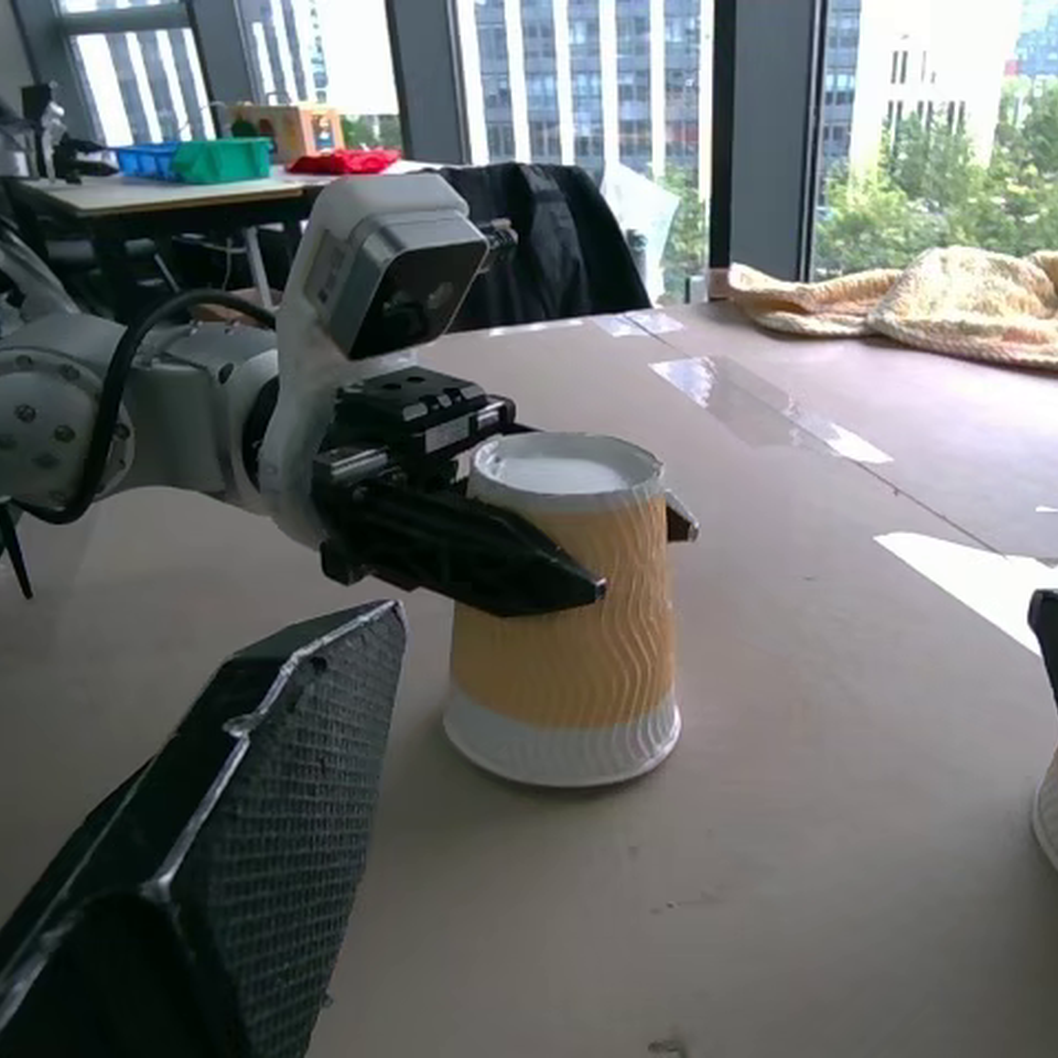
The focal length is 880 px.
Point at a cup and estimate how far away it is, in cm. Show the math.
Position in the image: (563, 699)
Endpoints: (558, 786), (577, 436)
Span in pixels = √((577 - 558)² + (786 - 436)²) = 351 px
Actual span ≈ 10.1 cm
Distance from the camera = focal length × actual span / span in pixels = 880 × 10.1 / 351 = 25.3 cm
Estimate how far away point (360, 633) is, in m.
0.090
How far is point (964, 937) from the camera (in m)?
0.206
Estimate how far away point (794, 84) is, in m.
1.246
